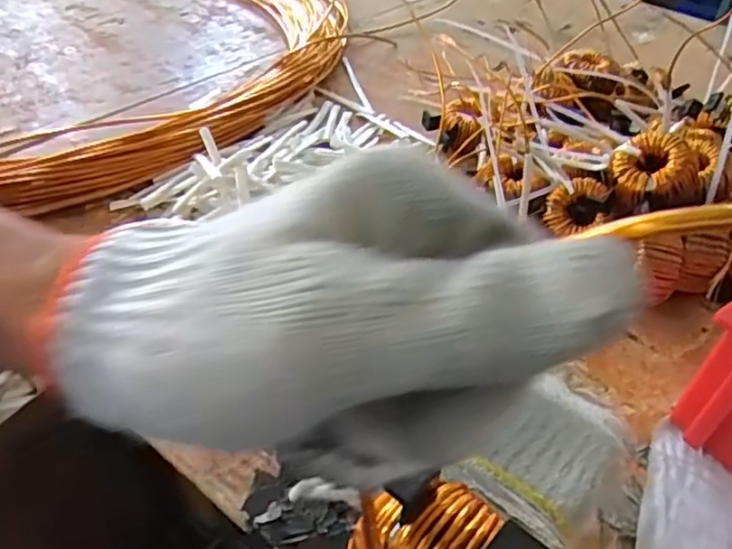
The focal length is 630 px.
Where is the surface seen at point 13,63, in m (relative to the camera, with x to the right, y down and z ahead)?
(-0.497, -0.297, 0.893)

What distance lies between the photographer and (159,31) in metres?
0.999

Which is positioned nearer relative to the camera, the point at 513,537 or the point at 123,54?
the point at 513,537

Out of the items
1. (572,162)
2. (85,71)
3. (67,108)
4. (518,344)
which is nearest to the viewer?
(518,344)

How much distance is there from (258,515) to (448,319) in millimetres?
340

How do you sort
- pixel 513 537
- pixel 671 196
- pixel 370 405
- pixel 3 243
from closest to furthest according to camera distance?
pixel 370 405 < pixel 3 243 < pixel 513 537 < pixel 671 196

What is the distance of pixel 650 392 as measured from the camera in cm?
52.5

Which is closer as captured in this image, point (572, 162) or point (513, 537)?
point (513, 537)

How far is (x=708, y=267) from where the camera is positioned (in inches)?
22.62

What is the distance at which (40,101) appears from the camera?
31.82 inches

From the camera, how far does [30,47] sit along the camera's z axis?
0.927 m

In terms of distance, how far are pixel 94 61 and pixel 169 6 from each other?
238 millimetres

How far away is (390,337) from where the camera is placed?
0.127m

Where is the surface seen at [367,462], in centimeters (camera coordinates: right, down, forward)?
(0.0, 5.4, 18.1)

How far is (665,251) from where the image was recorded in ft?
1.854

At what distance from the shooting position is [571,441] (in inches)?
13.42

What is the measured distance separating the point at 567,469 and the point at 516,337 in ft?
0.765

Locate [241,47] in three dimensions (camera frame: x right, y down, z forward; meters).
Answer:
(-0.194, -0.355, 0.991)

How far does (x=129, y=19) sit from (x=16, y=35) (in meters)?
0.168

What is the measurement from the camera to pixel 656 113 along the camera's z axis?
771 mm

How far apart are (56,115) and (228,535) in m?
0.817

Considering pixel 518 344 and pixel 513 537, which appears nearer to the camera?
pixel 518 344

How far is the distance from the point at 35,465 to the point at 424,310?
0.835 metres
